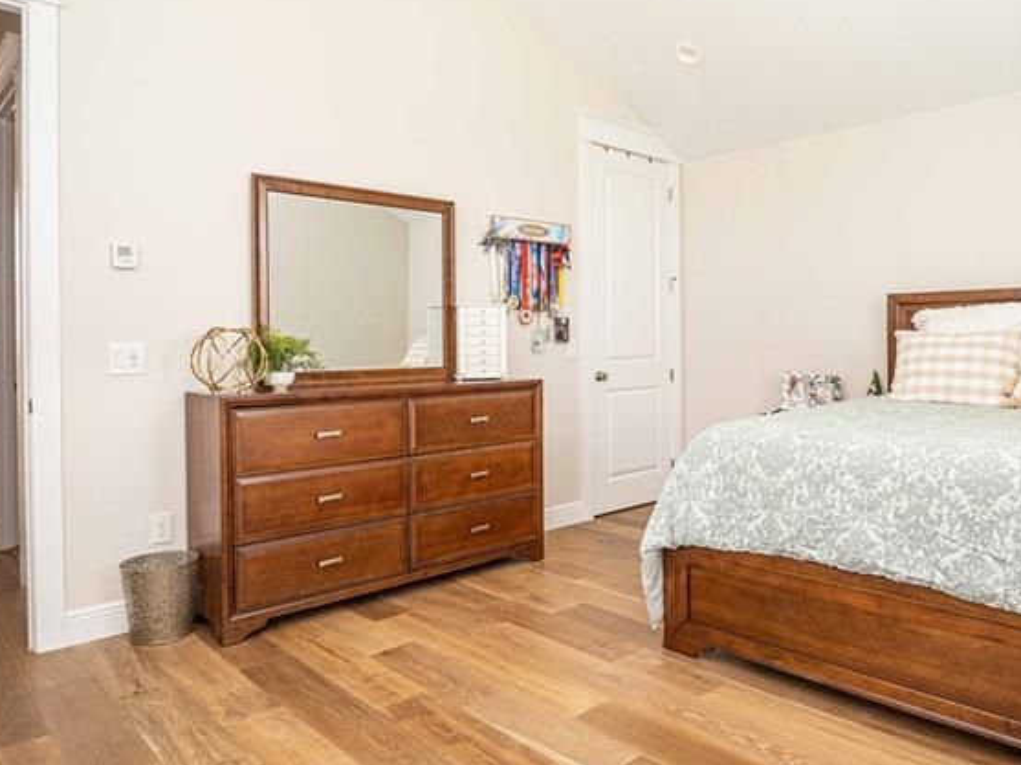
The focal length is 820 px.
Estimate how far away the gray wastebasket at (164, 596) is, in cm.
297.9
